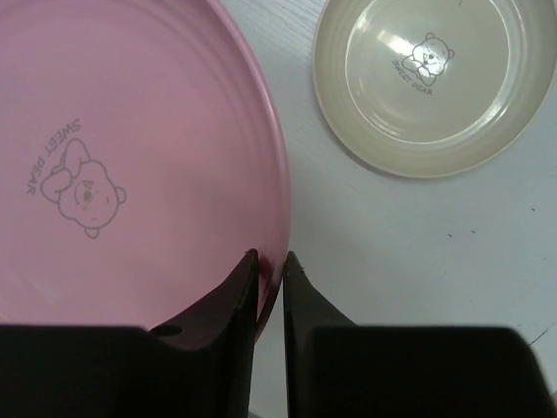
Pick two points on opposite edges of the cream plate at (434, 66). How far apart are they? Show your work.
True size ≈ 20.1 cm
Edges: (314, 75), (553, 75)
Size in the image = 553 − 314 = 239 px
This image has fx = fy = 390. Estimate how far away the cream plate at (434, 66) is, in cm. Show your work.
Distance from the camera = focal length × true size / size in the image = 390 × 20.1 / 239 = 32.8 cm
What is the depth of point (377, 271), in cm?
39.6
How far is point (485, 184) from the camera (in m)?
0.361
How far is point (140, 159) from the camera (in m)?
0.166
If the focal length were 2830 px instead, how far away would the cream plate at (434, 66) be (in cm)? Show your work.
Distance from the camera = focal length × true size / size in the image = 2830 × 20.1 / 239 = 238.0 cm
